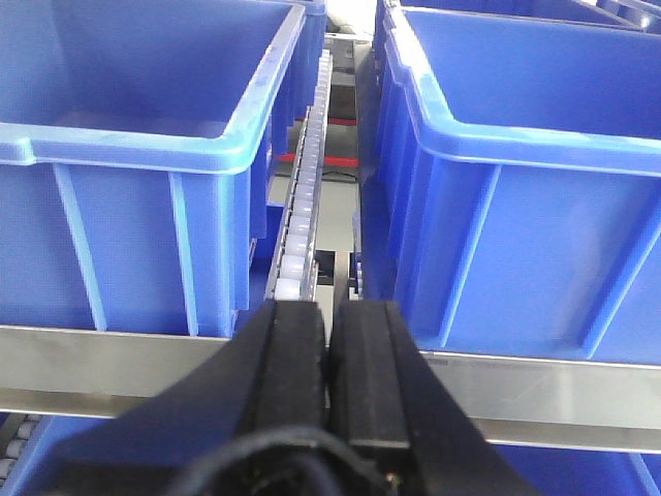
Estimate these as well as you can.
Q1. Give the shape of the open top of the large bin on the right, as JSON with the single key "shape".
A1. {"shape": "rectangular with rounded corners"}

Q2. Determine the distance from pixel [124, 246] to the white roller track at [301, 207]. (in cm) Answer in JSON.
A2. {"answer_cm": 26}

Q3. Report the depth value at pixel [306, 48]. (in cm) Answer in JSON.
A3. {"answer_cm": 61}

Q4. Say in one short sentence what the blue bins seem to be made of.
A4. The blue bins seem to be made of plastic.

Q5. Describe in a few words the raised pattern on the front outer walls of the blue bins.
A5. Straight, upright ribs

